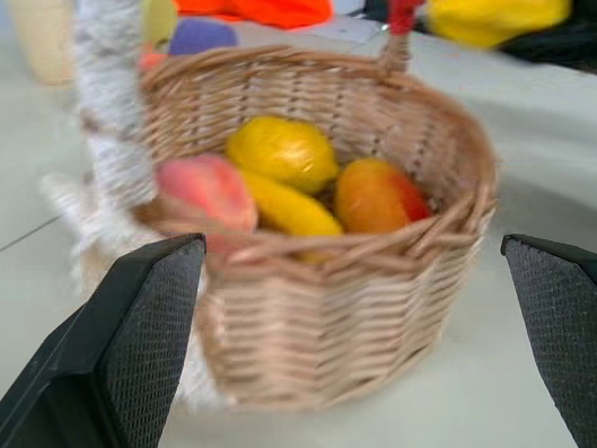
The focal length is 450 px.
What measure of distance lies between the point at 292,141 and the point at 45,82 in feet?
1.157

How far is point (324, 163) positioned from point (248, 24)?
1.728ft

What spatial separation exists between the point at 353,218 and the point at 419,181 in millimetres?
61

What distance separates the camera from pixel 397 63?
26.8 centimetres

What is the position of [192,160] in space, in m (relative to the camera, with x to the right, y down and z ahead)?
(-0.056, -0.033, 0.237)

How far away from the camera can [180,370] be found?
8.8 cm

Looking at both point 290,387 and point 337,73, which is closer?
point 290,387

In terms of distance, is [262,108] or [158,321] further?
[262,108]

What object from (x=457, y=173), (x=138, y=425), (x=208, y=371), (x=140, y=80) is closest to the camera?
(x=138, y=425)

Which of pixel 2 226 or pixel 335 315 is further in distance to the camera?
pixel 2 226

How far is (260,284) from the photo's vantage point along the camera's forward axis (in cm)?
15.2

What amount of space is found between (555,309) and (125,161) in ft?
0.406

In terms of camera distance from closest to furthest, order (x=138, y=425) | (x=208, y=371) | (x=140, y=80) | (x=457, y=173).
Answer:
(x=138, y=425) < (x=140, y=80) < (x=208, y=371) < (x=457, y=173)

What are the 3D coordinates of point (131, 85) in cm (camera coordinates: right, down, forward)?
(-4.8, -4.0, 13.0)

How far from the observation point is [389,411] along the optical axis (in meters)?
0.212

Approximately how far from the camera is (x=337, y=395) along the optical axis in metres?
0.202

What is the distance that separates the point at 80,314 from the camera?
6.8 centimetres

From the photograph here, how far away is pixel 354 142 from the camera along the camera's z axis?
0.316m

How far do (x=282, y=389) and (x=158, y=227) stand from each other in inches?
3.57

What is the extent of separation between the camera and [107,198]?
14.5 centimetres

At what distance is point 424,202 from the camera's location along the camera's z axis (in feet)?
0.800

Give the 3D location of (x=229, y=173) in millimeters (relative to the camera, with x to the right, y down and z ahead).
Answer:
(-38, -29, 252)

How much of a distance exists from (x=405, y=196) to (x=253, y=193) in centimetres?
9.0
